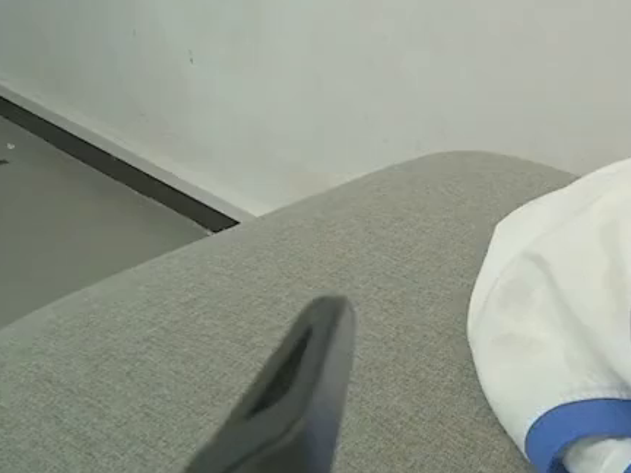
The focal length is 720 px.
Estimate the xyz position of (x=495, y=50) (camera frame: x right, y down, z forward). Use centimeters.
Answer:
(19.1, -20.4, 76.8)

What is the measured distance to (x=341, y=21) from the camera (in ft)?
3.01

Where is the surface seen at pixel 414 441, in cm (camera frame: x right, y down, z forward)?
(3.9, 8.4, 29.4)

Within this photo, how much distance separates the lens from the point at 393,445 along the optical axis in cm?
29.4

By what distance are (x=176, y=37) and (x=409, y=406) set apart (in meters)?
0.97

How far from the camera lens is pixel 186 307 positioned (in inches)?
15.66

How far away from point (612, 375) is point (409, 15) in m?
0.65

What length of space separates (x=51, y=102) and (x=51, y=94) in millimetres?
18

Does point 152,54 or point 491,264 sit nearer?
point 491,264

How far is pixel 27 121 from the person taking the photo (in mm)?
1596

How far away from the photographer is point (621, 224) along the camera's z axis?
12.25 inches

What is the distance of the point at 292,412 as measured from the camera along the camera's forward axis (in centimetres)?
8.3

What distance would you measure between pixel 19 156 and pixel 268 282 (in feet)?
3.85

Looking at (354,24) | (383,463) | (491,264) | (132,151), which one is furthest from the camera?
(132,151)

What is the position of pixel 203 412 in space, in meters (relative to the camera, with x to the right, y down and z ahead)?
(-0.045, 0.074, 0.327)

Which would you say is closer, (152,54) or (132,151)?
(152,54)

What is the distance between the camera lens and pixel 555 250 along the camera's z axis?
1.020 ft

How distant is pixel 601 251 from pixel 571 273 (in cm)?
1.8

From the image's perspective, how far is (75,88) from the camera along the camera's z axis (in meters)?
1.45

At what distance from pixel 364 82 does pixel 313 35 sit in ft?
0.32

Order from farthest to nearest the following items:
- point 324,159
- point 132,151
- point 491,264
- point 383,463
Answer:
point 132,151
point 324,159
point 491,264
point 383,463

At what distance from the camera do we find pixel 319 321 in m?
0.10
